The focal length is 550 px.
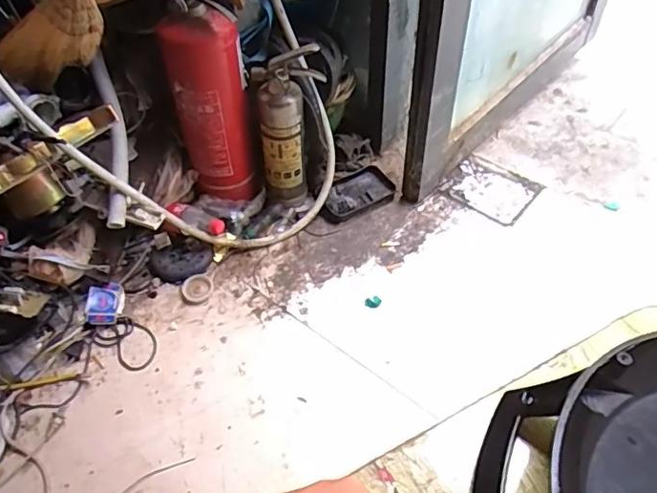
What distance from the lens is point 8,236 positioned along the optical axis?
1.027 m

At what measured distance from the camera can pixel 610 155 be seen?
1.445m

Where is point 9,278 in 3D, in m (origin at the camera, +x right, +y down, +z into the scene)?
(-0.586, 0.059, 0.983)

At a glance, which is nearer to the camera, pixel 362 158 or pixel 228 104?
pixel 228 104

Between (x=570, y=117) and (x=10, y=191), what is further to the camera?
(x=570, y=117)

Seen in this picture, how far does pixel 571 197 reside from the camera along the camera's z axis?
1.325m

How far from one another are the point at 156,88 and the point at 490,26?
71.4cm

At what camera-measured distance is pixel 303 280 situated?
3.691ft

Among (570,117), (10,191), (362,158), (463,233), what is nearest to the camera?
(10,191)

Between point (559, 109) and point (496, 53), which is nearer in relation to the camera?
point (496, 53)

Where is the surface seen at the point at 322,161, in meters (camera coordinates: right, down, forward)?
(-0.015, -0.189, 1.244)

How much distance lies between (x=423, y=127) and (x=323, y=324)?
1.424ft

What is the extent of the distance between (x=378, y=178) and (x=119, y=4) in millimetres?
653

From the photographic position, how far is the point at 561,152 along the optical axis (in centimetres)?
145.4

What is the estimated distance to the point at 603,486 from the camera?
37.6 cm

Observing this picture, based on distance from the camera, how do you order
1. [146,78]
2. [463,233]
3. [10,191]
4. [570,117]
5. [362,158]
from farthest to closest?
[570,117] > [362,158] > [463,233] > [146,78] > [10,191]

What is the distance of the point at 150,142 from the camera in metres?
1.133

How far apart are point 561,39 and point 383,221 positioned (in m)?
0.818

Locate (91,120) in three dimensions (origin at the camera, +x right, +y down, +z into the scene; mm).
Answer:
(-433, -229, 989)

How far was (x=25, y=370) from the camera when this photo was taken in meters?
0.975

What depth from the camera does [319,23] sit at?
1.244 m

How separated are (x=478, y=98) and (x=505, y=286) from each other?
1.482 feet

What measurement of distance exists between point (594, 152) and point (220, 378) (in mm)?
1101
